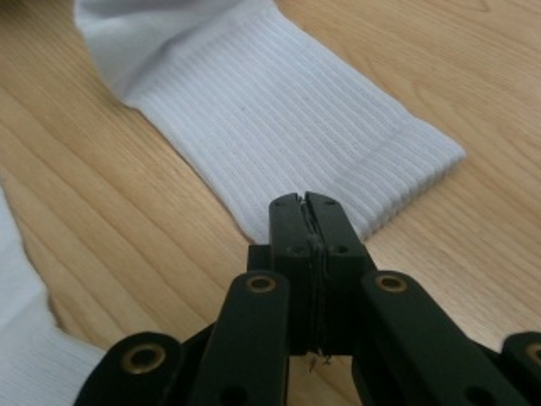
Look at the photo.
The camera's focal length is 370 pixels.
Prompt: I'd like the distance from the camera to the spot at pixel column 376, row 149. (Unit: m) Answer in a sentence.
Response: The estimated depth of the spot at pixel column 376, row 149 from the camera is 0.128m.

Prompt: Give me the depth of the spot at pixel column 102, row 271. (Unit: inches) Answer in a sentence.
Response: From where the picture was taken, the spot at pixel column 102, row 271 is about 4.9in away.

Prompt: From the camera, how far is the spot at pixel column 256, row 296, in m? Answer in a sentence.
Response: Seen from the camera, the spot at pixel column 256, row 296 lies at a depth of 0.066m.

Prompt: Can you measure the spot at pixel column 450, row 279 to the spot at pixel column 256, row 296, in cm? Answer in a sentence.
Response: The actual distance between the spot at pixel column 450, row 279 and the spot at pixel column 256, row 296 is close to 7.2cm.

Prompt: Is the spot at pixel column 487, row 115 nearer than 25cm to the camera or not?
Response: yes

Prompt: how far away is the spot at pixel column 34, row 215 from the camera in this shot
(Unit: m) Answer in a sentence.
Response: The spot at pixel column 34, row 215 sits 0.135m from the camera.

